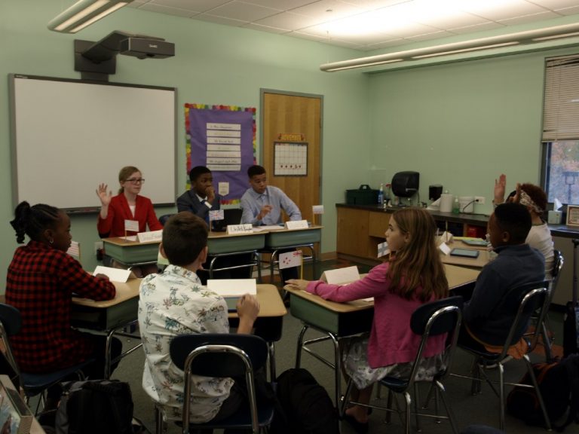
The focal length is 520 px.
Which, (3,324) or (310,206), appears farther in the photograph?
(310,206)

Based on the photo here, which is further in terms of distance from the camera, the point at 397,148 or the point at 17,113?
the point at 397,148

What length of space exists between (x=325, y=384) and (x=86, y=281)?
1.69m

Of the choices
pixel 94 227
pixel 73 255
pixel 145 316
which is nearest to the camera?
pixel 145 316

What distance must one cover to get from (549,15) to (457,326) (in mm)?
4177

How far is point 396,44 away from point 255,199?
2990 millimetres

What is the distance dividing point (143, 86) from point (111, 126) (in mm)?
539

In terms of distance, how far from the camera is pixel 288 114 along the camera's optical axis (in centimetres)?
644

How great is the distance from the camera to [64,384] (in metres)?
2.11

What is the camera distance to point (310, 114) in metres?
6.67

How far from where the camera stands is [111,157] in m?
5.04

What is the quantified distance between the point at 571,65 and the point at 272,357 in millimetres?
4554

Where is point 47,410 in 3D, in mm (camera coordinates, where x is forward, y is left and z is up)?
(2305, 1077, -859)

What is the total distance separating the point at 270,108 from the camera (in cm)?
628

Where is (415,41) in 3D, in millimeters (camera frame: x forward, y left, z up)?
(6371, -1541, 2161)

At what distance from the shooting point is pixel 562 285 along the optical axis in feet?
15.6

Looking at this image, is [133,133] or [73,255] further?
[133,133]

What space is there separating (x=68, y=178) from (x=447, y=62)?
4.47m

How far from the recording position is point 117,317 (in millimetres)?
2539

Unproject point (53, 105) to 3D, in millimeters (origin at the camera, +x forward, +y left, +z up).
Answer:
(4680, 2132, 1010)

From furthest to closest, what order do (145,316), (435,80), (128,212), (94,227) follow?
(435,80) → (94,227) → (128,212) → (145,316)

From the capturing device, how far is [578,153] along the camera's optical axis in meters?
5.30

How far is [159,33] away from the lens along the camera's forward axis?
532 cm
